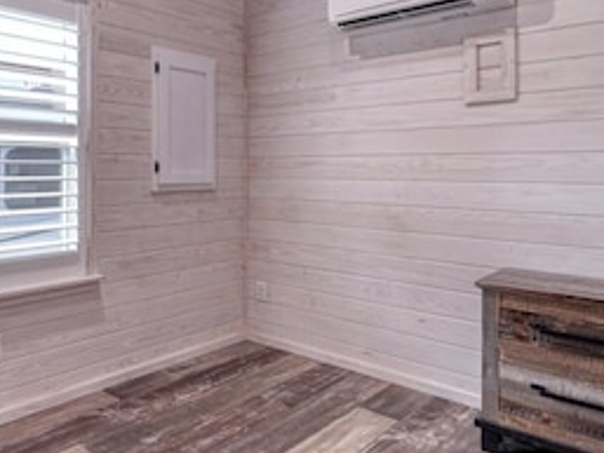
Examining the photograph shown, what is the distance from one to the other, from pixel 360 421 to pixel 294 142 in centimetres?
156

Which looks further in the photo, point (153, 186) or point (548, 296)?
point (153, 186)

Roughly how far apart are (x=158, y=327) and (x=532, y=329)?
1.77 meters

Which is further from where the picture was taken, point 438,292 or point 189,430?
point 438,292

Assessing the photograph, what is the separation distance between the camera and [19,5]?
2215 millimetres

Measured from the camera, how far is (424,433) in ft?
8.80

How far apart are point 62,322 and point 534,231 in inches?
85.1

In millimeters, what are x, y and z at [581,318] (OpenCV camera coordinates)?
(938, 308, 2363)

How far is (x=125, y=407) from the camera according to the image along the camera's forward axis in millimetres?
2624

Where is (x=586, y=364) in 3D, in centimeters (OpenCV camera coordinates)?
(95, 47, 237)

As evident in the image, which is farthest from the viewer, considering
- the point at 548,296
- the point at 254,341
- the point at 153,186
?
the point at 254,341

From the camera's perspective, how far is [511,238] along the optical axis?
285cm

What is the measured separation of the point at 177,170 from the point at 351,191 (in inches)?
37.7

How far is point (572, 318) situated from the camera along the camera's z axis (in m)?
2.38

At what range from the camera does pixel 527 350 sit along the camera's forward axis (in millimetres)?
2470

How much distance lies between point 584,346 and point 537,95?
1059 millimetres

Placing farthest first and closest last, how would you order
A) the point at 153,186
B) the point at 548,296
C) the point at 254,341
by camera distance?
1. the point at 254,341
2. the point at 153,186
3. the point at 548,296

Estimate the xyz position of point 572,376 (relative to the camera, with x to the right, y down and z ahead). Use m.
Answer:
(0.91, 0.52, 2.40)

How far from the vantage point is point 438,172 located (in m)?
2.99

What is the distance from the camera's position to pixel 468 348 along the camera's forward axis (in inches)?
118

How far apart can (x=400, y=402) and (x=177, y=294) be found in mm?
1251

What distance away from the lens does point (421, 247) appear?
3078 millimetres

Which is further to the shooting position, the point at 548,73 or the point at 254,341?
the point at 254,341
